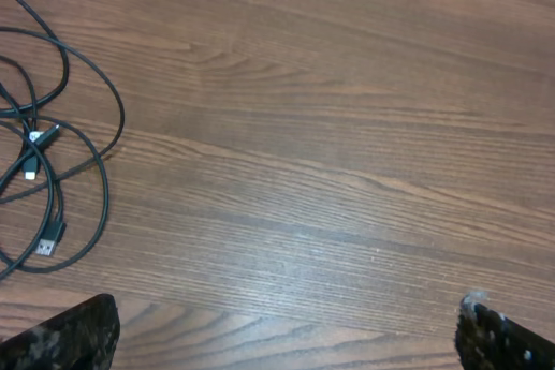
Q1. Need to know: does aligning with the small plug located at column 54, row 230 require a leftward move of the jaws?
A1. yep

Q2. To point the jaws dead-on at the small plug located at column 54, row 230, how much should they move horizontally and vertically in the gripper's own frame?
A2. It's 20.6 cm to the left and 8.7 cm down.

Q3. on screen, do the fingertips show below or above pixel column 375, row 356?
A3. In the image, the fingertips are above pixel column 375, row 356.

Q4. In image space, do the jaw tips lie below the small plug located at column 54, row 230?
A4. Yep.

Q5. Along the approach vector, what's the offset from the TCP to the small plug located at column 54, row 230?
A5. 18.3 cm or so.

